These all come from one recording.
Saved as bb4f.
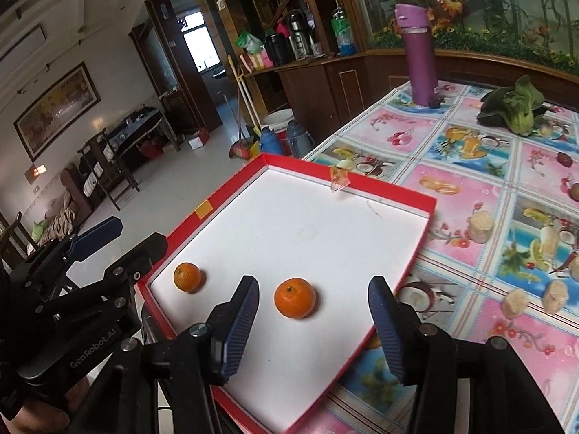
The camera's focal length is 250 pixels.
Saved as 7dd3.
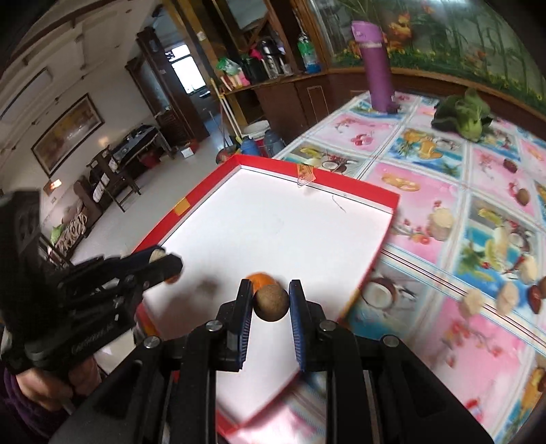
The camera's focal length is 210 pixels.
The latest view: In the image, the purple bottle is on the right.
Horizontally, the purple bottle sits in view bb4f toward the right.
